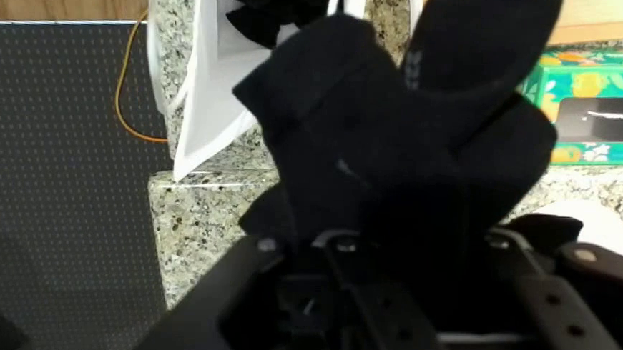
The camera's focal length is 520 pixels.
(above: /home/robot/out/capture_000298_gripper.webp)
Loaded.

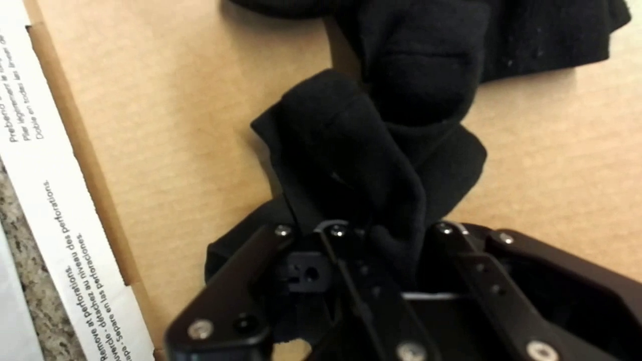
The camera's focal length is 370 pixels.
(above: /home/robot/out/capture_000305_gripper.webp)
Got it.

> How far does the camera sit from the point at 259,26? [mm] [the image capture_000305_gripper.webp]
177
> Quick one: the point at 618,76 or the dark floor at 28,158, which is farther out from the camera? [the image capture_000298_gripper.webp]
dark floor at 28,158
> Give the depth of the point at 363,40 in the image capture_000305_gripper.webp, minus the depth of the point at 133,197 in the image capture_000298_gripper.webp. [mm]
-1539
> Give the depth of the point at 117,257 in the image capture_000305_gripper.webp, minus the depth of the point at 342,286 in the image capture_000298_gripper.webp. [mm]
108
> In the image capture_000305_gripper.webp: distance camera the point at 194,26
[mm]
182
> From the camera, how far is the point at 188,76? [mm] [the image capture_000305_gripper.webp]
188
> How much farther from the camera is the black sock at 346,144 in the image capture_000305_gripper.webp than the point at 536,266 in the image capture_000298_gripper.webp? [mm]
21
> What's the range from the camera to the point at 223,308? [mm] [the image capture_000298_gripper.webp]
102
